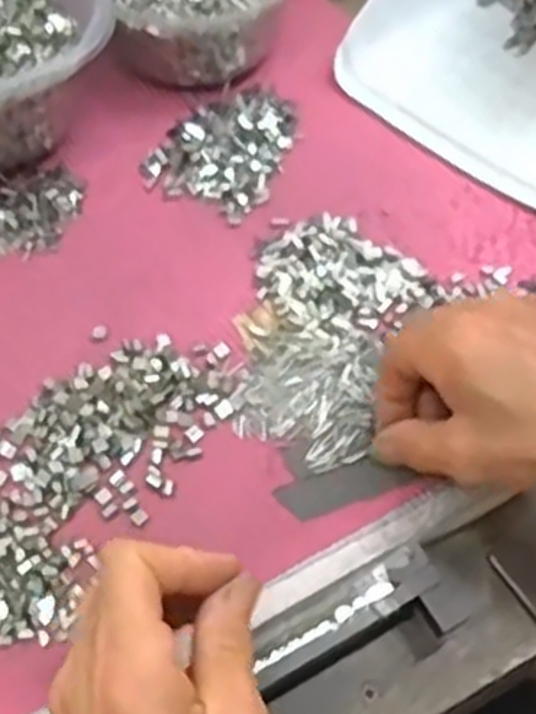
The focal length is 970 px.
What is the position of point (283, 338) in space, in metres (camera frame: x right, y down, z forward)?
(0.007, -0.008, 0.450)

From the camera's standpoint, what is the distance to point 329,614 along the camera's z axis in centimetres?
36.7

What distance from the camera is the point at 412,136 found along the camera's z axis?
51.7 centimetres

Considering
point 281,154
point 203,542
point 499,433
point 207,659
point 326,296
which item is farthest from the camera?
point 281,154

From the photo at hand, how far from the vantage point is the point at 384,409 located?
0.42 metres

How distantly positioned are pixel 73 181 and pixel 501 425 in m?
0.26

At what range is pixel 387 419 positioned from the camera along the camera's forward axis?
42.0cm

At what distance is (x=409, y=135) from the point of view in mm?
518

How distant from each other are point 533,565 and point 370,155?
0.22m

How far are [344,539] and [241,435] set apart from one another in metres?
0.06

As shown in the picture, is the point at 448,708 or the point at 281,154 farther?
the point at 281,154

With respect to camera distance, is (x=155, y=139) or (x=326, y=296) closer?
(x=326, y=296)

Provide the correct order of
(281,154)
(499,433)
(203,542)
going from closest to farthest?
(499,433)
(203,542)
(281,154)

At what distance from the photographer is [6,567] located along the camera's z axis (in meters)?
0.39

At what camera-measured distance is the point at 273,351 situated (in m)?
0.45

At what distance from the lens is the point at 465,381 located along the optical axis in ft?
1.17

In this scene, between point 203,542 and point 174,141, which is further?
point 174,141

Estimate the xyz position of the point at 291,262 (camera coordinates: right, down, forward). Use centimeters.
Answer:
(1.1, -4.4, 47.0)

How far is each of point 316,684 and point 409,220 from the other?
22.8cm

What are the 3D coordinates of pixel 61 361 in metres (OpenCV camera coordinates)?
(-0.095, 0.002, 0.443)

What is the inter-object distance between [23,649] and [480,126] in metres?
0.34

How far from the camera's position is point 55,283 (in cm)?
46.7

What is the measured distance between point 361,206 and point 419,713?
0.799ft
